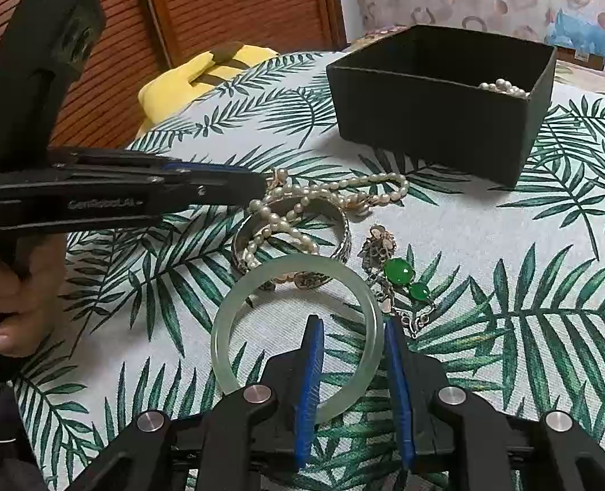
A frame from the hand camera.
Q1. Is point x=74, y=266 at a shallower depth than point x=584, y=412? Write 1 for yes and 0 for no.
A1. 0

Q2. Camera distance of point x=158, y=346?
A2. 160 millimeters

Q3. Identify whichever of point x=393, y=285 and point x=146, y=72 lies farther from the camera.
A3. Point x=146, y=72

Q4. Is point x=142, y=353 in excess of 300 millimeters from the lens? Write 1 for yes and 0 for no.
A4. 0

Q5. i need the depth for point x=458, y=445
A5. 60 millimeters

